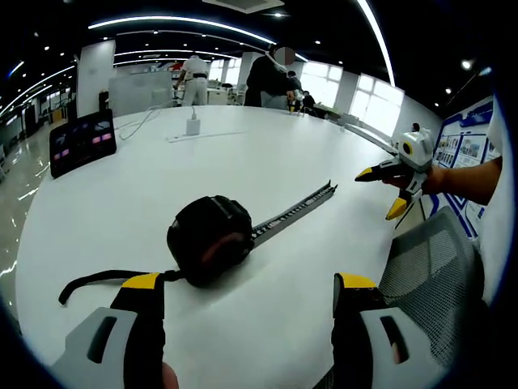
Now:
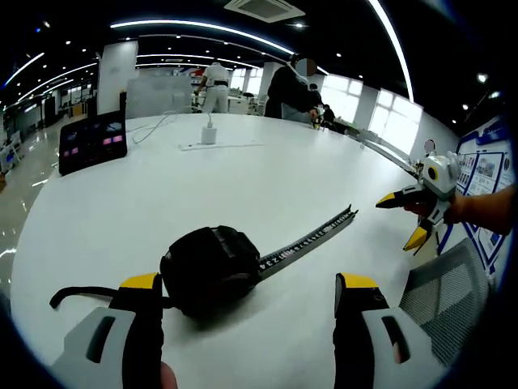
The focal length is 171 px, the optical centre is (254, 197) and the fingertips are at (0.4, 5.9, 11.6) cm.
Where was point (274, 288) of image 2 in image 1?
[266, 254]
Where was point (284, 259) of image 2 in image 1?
[272, 228]
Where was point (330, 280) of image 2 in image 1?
[316, 250]
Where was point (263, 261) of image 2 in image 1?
[254, 230]
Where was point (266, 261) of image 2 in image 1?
[257, 230]
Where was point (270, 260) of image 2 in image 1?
[260, 229]
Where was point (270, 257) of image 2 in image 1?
[260, 227]
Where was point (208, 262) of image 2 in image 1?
[211, 223]
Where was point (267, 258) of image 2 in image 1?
[257, 228]
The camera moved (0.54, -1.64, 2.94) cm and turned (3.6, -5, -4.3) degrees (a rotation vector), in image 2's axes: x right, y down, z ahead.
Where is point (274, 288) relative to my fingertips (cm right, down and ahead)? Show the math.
Same point in image 1: (266, 254)
Lens distortion: too large to triangulate
Depth by eye: about 17.7 cm
Right of the camera: about 2.4 cm
Down from the camera: about 10.6 cm
Offset = (right, down, depth) - fingertips = (2.4, 10.6, 17.7) - (0.4, 5.9, 11.6) = (2.0, 4.7, 6.1) cm
Would the fingertips close on that exact spot? no
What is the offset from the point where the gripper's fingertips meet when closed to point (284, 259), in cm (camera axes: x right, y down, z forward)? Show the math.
Same point in image 1: (272, 228)
Lens distortion: too large to triangulate
Depth by eye: about 20.5 cm
Right of the camera: about 3.8 cm
Down from the camera: about 7.9 cm
Offset = (right, down, depth) - fingertips = (3.8, 7.9, 20.5) - (0.4, 5.9, 11.6) = (3.4, 2.0, 8.9) cm
Would the fingertips close on that exact spot? no
